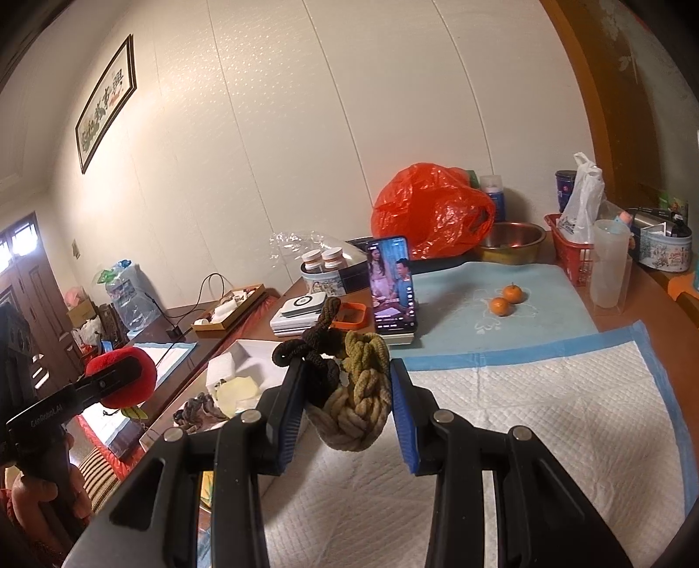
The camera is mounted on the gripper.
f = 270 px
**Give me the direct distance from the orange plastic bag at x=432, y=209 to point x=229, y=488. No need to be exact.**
60 centimeters or so.

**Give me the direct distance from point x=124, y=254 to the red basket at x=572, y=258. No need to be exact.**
222 centimeters or so.

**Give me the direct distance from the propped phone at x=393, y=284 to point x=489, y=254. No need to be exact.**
25 centimeters or so.

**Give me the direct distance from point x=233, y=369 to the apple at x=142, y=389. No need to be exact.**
28 centimeters or so.

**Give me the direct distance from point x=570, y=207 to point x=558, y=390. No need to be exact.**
43 centimeters or so.

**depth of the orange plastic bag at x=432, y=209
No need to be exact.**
Depth: 56 centimeters.

